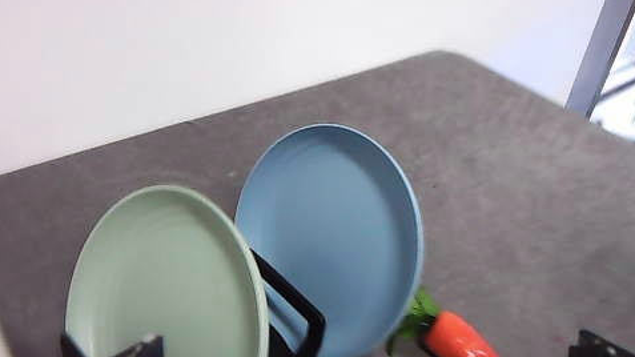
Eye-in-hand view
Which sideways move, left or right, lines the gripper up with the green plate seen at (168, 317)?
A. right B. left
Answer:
B.
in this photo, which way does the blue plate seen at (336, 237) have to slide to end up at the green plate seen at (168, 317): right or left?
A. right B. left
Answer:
B.
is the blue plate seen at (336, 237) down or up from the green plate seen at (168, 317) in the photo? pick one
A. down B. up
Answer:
B.
